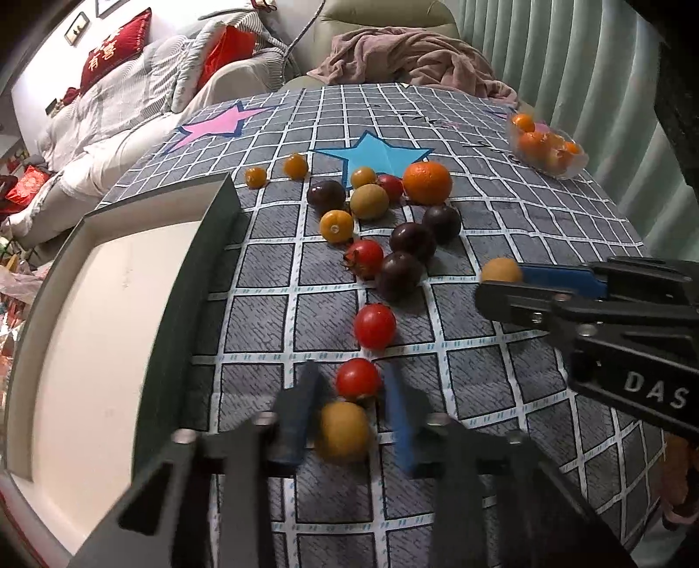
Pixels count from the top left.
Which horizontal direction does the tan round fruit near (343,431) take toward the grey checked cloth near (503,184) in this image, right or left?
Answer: right
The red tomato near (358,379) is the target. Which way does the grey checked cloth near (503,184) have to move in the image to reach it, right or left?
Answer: left
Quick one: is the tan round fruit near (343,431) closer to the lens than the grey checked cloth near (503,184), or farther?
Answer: closer
